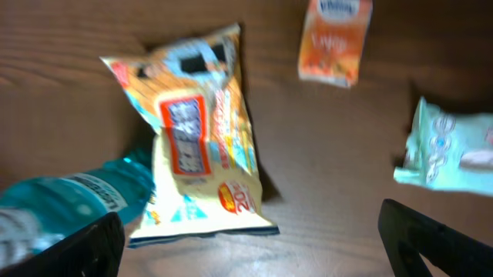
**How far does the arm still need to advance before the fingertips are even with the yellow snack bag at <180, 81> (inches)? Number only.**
6

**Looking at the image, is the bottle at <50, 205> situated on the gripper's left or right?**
left

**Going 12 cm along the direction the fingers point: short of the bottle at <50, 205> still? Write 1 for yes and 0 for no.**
0

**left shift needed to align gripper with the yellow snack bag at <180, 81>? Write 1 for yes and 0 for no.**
1

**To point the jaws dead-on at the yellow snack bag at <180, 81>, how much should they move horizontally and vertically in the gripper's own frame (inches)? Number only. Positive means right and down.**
[-2, -1]

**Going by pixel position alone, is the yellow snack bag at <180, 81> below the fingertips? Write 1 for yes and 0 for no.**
0

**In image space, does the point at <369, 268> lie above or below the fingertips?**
below

